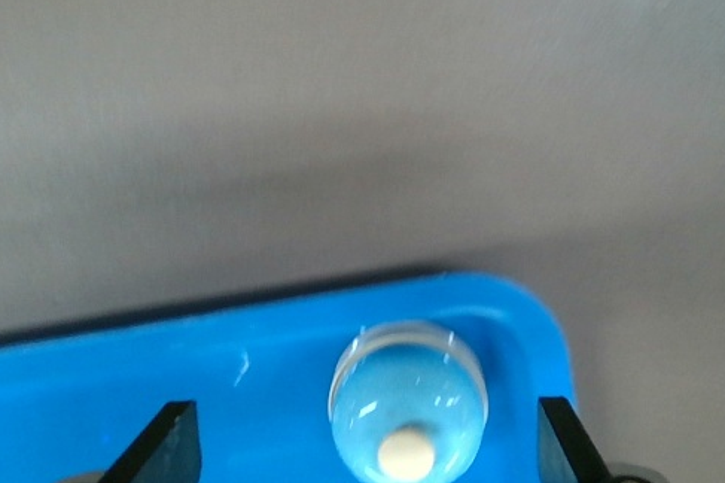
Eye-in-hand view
the move, not forward, that aims the claw at the light blue bell @ (407, 412) in centimeters?

right: 1.2 cm, down: 1.9 cm

What forward advance puts the fingertips level with the light blue bell @ (407, 412) in centimeters?

3.6 cm

